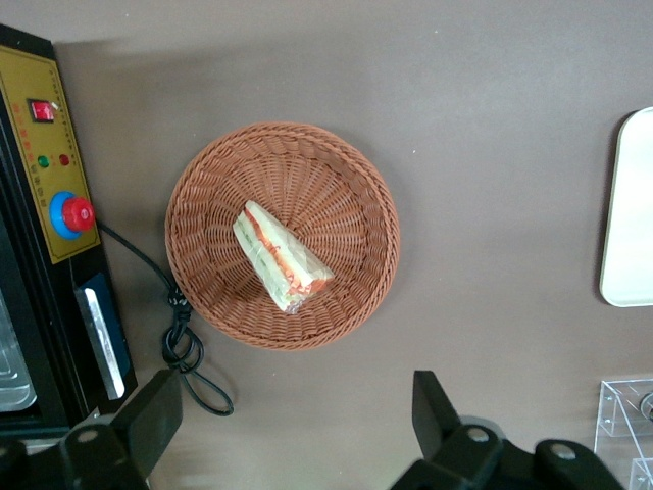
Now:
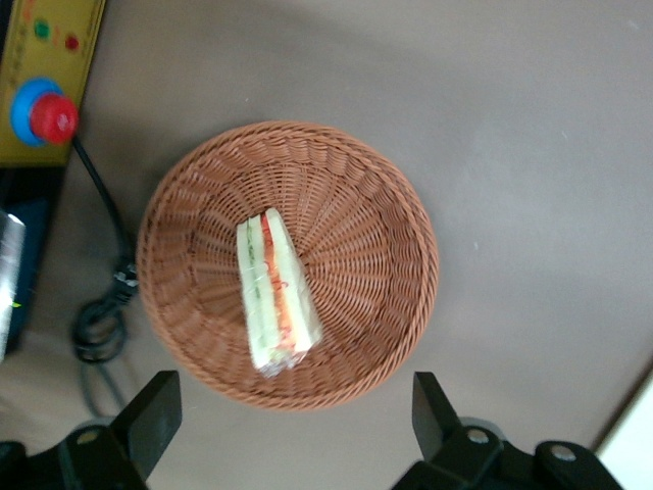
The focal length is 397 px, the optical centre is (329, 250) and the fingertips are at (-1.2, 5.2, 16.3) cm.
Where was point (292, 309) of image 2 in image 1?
[288, 261]
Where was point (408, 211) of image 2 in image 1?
[341, 153]
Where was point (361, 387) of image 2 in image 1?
[376, 297]
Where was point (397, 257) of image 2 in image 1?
[357, 191]
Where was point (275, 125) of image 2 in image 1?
[217, 141]
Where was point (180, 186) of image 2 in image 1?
[178, 218]
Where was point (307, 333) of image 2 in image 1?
[306, 272]
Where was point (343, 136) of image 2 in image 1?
[266, 124]
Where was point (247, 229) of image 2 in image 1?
[239, 224]
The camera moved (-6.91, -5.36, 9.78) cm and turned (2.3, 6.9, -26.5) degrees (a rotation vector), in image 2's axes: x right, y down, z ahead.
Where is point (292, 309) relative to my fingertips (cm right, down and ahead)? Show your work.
Match in image 1: (288, 261)
Lens distortion: small
Corrected for the turn = (288, 261) rotated by (-2.3, -6.9, 26.5) degrees = (236, 246)
Shift in y = 246 - 309 = -63 px
Pixels from centre = 246 - 250 = -4 px
Depth = (focal length * move down - pixels from centre * move ahead) / shift = (397 * (-5.36) - (-4) * 9.78) / (-63) = (-2127.92 - (-39.12)) / (-63) = -2088.8 / (-63) = 33.2 cm
Right of the camera = (x - centre x) * depth / focal length = (292 - 329) * 33.2 / 397 = -3.1 cm
Down from the camera = (y - centre y) * depth / focal length = (309 - 250) * 33.2 / 397 = 4.9 cm
Offset = (right, down, depth) - fingertips = (-3.1, 4.9, 33.2) - (-1.2, 5.2, 16.3) = (-1.9, -0.3, 16.9) cm
Would closing now pinch that exact spot? no
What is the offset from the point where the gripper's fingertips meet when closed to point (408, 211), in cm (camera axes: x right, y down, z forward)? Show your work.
Match in image 1: (341, 153)
Lens distortion: small
Corrected for the turn = (341, 153) rotated by (-2.3, -6.9, 26.5) degrees = (333, 174)
Shift in x = 333 - 408 = -75 px
Pixels from centre = 333 - 329 = 4 px
Depth = (focal length * move right - pixels from centre * move ahead) / shift = (397 * (-6.91) - 4 * 9.78) / (-75) = (-2743.27 - 39.12) / (-75) = -2782.39 / (-75) = 37.1 cm
Right of the camera = (x - centre x) * depth / focal length = (408 - 329) * 37.1 / 397 = 7.4 cm
Down from the camera = (y - centre y) * depth / focal length = (211 - 250) * 37.1 / 397 = -3.6 cm
Offset = (right, down, depth) - fingertips = (7.4, -3.6, 37.1) - (-1.2, 5.2, 16.3) = (8.6, -8.8, 20.8) cm
Would closing now pinch that exact spot? no
